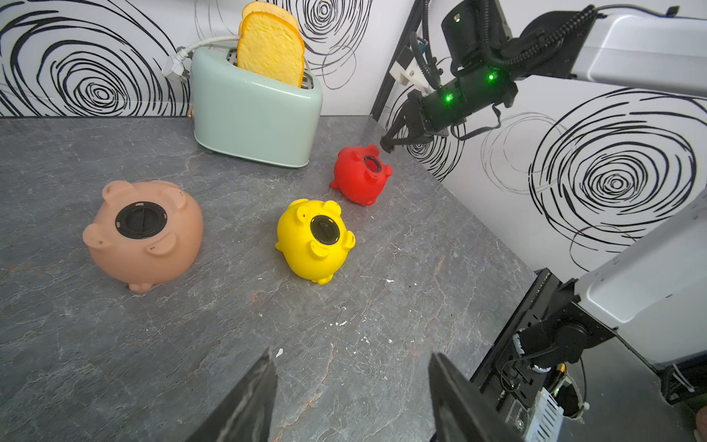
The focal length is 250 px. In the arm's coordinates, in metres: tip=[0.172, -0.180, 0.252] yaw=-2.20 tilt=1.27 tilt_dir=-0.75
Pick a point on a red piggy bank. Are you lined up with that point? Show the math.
Red piggy bank: pixel (362, 174)
Where the gripper would land if lowered vertically: (268, 439)
Error right in the picture ≈ 0.087 m
Error up in the picture ≈ 0.380 m
Picture right, in the arm's axes = (cos(yaw), sin(yaw)) = (cos(-2.20), sin(-2.20)) = (-0.589, -0.808)
Picture up, in the arm's axes = (-sin(yaw), cos(yaw)) = (0.808, -0.589)
Move = error right · picture right + error up · picture up = 0.087 · (-0.589, -0.808) + 0.380 · (0.808, -0.589) = (0.256, -0.294) m
New position = tip + move = (0.172, -0.180) + (0.256, -0.294) = (0.428, -0.474) m
Length of the move = √(0.256² + (-0.294)²) = 0.390 m
Lined up (within 0.02 m)? 0.390 ≥ 0.02, so no
